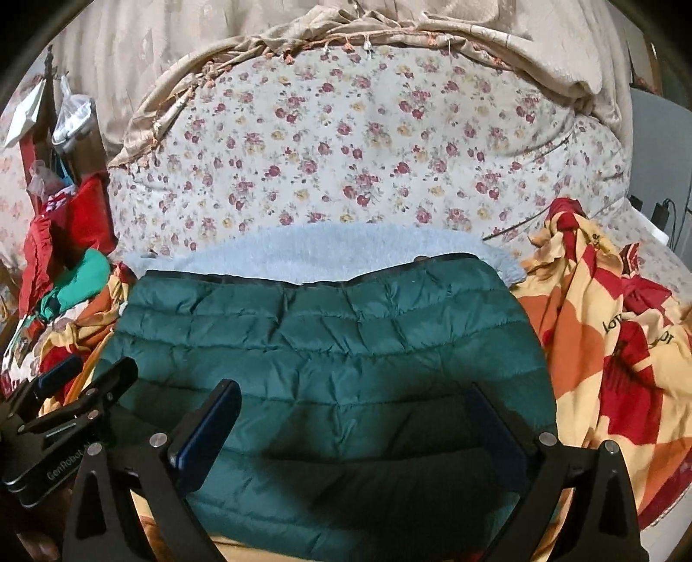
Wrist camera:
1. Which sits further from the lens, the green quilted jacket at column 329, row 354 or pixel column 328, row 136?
Pixel column 328, row 136 is further away.
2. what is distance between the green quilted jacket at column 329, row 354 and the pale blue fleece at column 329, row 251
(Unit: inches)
approx 10.8in
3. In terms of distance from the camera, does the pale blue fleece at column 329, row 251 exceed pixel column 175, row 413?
yes
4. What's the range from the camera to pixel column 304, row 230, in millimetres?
The camera is 455mm from pixel column 304, row 230.
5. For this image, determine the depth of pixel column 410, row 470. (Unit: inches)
It's 5.4in away.
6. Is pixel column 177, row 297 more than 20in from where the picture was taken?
no
